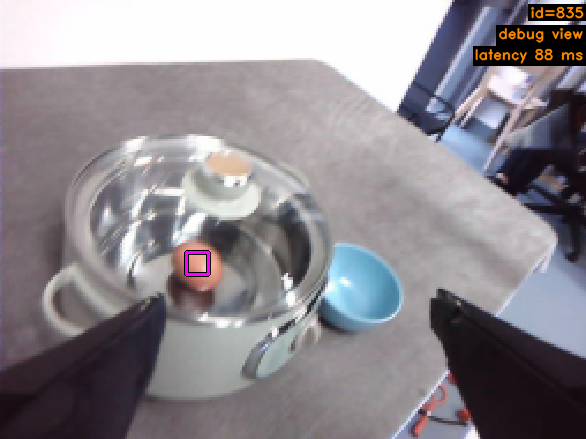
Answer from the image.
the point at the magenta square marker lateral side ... left
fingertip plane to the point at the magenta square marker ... 255 millimeters
